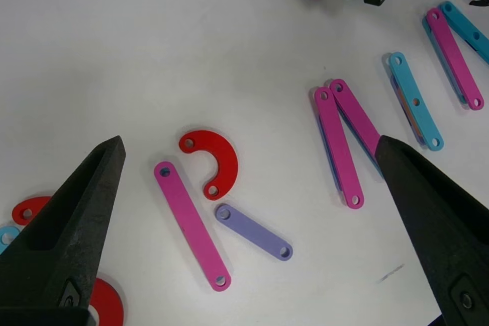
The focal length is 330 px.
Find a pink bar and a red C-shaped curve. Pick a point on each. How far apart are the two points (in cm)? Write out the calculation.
Pink bar: at (180, 203), depth ≈ 29.5 cm
Red C-shaped curve: at (200, 140), depth ≈ 30.9 cm
Offset across the image ≈ 6.0 cm
Depth offset = 30.9 − 29.5 = 1.4 cm
Straight-line distance = √(offset across the image² + depth offset²) = √(6.0² + 1.4²) = 6.2 cm
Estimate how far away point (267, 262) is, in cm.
31.9
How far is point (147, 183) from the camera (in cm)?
30.0
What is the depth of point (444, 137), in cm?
37.5
